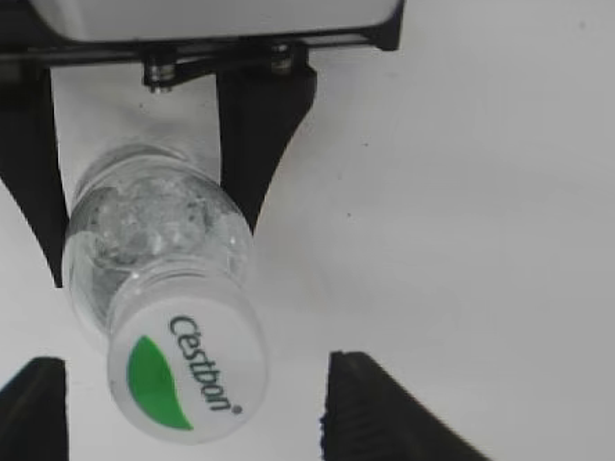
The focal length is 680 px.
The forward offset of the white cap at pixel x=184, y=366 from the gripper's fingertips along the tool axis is 0.9 cm.
